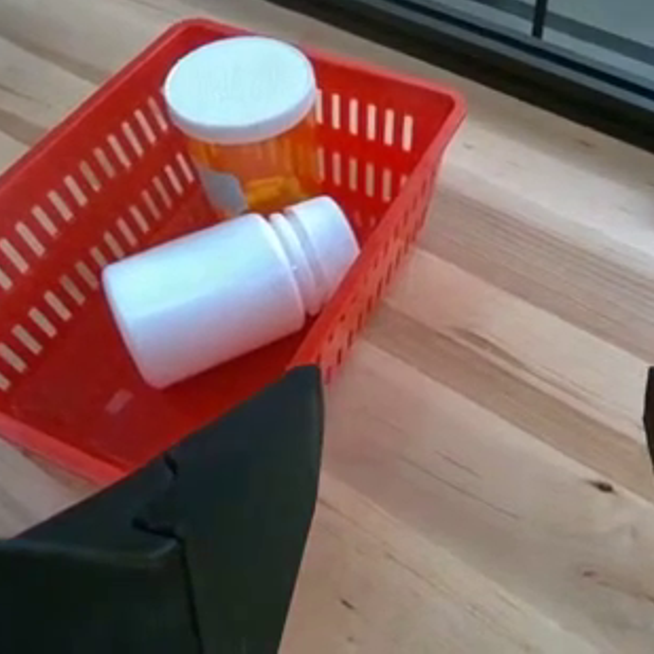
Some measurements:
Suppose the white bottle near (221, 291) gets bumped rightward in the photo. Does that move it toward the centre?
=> yes
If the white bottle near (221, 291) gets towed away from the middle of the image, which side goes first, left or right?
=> left
